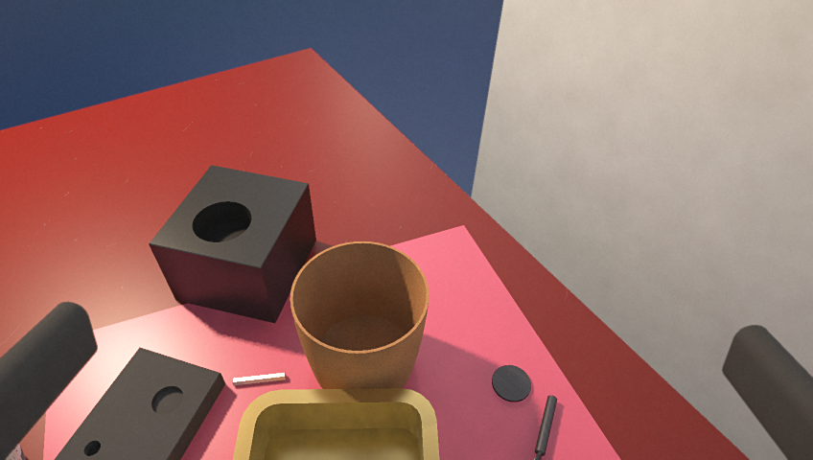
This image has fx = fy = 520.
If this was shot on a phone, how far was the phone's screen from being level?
44 degrees
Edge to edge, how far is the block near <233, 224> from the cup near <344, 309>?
27 mm
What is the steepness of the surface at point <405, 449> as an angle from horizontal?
0 degrees
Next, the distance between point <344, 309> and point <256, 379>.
67 mm
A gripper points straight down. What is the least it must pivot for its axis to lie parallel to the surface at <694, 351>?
0 degrees
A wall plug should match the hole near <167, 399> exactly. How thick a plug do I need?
17 mm
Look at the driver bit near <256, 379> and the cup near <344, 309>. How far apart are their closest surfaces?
16 mm
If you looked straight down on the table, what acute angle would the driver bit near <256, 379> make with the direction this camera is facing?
80 degrees
